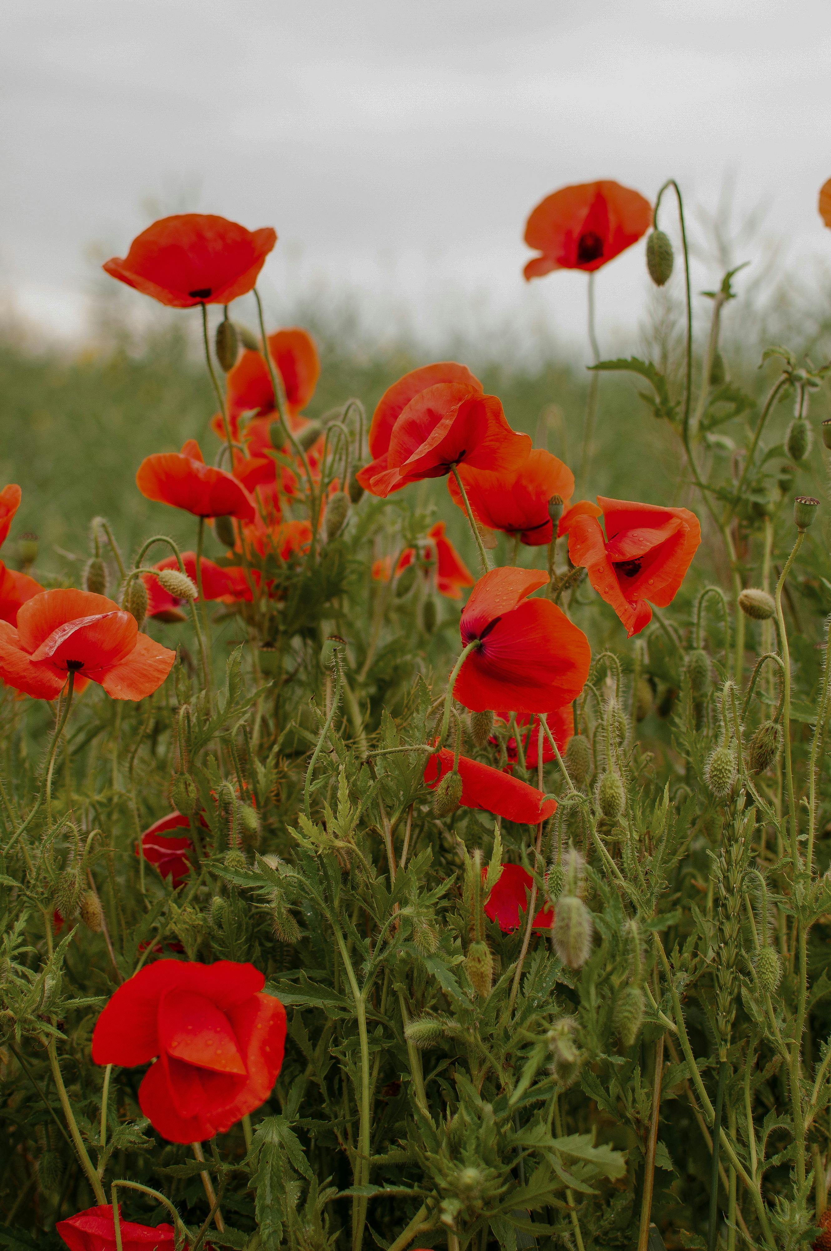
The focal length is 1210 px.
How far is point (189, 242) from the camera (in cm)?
55.3
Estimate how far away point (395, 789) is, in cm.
46.4
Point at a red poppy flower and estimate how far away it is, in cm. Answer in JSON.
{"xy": [195, 1042], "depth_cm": 39.1}
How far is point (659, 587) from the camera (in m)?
0.463
